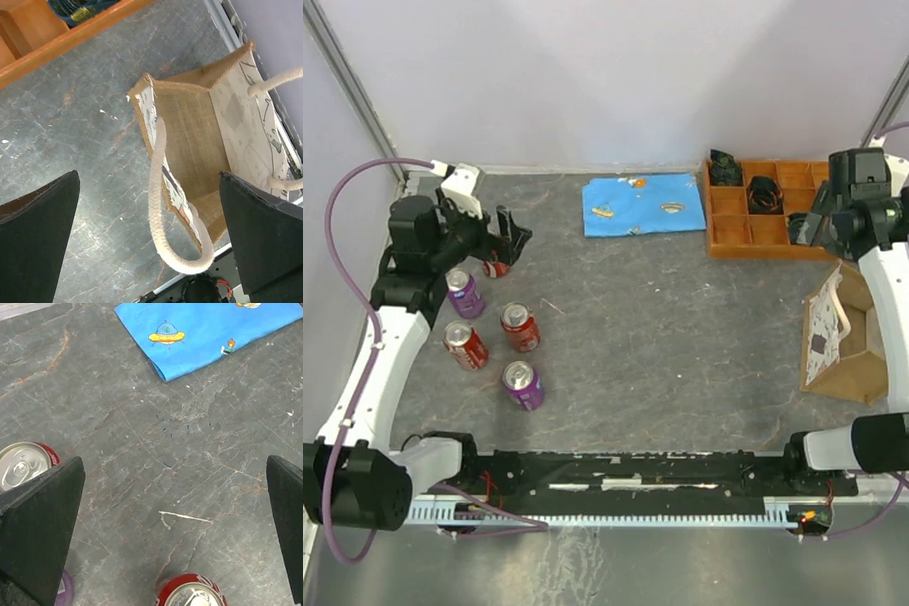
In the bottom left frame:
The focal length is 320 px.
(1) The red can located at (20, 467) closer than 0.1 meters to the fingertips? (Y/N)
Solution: N
